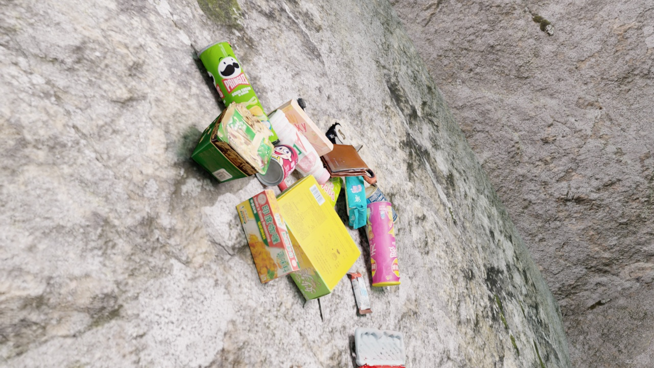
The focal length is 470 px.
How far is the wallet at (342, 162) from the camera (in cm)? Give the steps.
Edge pixels: (322, 160), (363, 160)
True span: about 10.2 cm
Span in pixels = 363 - 322 = 41 px
Distance from the camera = focal length * true span / span in pixels = 470 * 10.2 / 41 = 116.9 cm
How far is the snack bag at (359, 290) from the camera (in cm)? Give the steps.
Edge pixels: (354, 272), (366, 314)
True span: about 10.2 cm
Span in pixels = sqrt((366 - 354)^2 + (314 - 272)^2) = 44 px
Distance from the camera = focal length * true span / span in pixels = 470 * 10.2 / 44 = 109.0 cm
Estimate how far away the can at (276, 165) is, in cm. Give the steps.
Edge pixels: (291, 146), (265, 185)
True span: about 10.1 cm
Span in pixels = sqrt((291 - 265)^2 + (185 - 146)^2) = 47 px
Distance from the camera = focal length * true span / span in pixels = 470 * 10.1 / 47 = 101.0 cm
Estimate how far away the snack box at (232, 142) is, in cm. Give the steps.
Edge pixels: (264, 123), (215, 178)
True span: about 13.4 cm
Span in pixels = sqrt((264 - 215)^2 + (178 - 123)^2) = 74 px
Distance from the camera = focal length * true span / span in pixels = 470 * 13.4 / 74 = 85.1 cm
